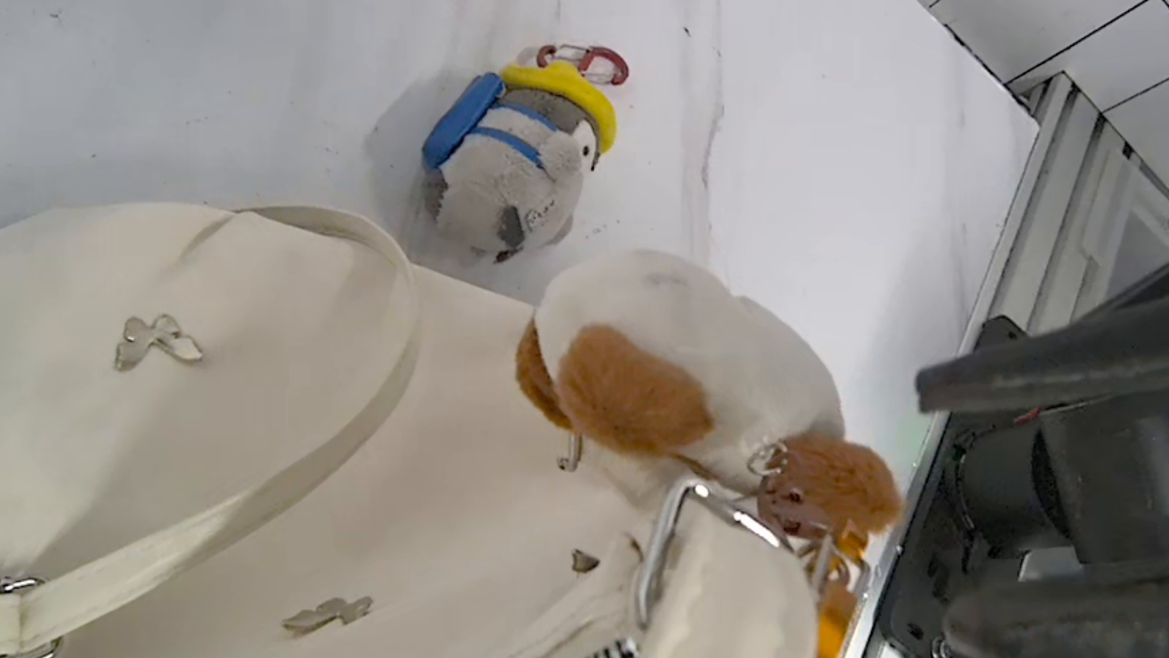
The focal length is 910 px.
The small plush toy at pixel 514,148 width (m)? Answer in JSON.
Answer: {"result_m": 0.063}
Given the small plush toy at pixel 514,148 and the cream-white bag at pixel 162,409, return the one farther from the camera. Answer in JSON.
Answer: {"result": "small plush toy"}
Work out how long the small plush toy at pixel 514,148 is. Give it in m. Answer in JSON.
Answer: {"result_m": 0.091}
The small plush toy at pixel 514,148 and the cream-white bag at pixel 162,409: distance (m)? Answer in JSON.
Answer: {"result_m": 0.154}
